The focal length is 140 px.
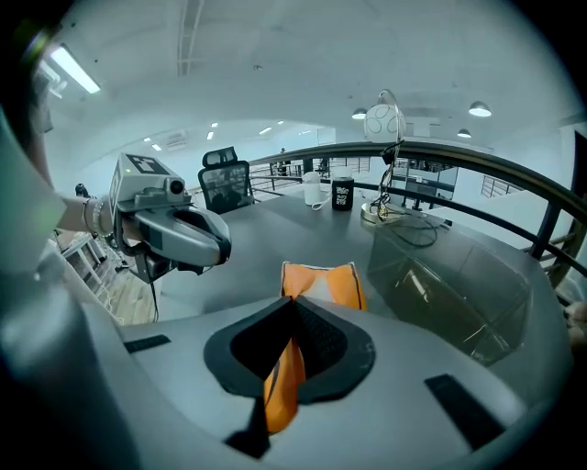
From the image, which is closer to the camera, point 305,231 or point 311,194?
point 305,231

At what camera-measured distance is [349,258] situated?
0.270 meters

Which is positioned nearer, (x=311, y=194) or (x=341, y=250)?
(x=341, y=250)

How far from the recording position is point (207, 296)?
0.674ft

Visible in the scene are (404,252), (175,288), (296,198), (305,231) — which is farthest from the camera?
(296,198)

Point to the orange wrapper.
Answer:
(319,281)

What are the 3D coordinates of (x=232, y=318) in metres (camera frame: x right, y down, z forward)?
(-0.035, 0.050, 0.068)

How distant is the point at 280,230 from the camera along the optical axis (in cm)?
40.5

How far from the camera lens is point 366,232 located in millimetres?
349

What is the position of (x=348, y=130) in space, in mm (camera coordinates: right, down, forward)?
(2195, -4040, 4644)

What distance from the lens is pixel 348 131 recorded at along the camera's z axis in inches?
183.46

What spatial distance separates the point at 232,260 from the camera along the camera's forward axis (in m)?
0.298

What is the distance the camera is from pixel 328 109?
352.2cm

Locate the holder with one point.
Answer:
(448, 275)

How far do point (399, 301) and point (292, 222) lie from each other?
1.167 feet

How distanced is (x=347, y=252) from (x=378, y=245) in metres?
0.084

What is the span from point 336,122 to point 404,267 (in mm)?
5751

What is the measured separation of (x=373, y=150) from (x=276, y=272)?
27.58 inches

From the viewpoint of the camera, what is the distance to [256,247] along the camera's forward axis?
1.111 ft
